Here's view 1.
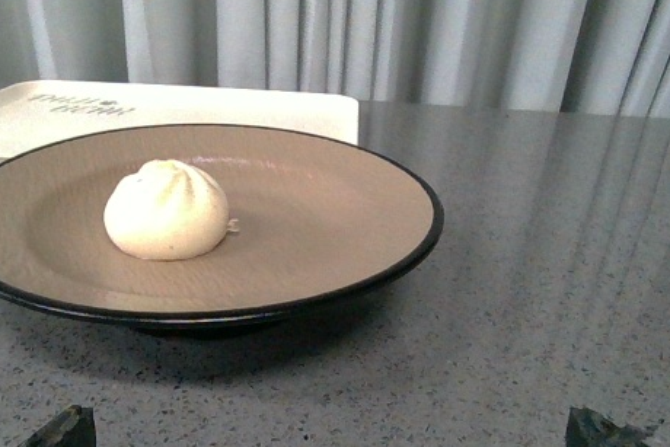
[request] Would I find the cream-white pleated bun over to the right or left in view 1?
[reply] left
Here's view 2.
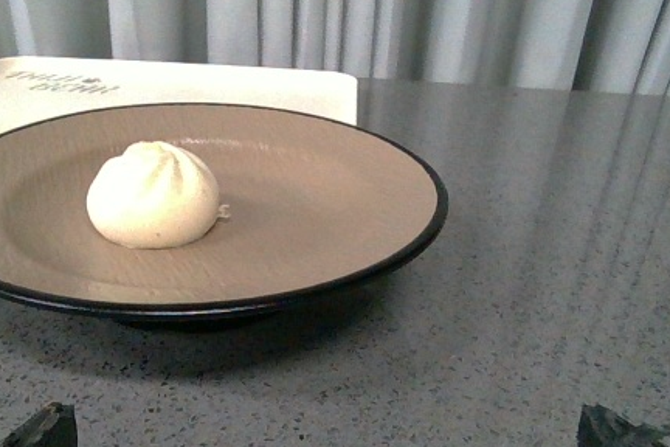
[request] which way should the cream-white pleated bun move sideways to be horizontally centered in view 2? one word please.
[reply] right
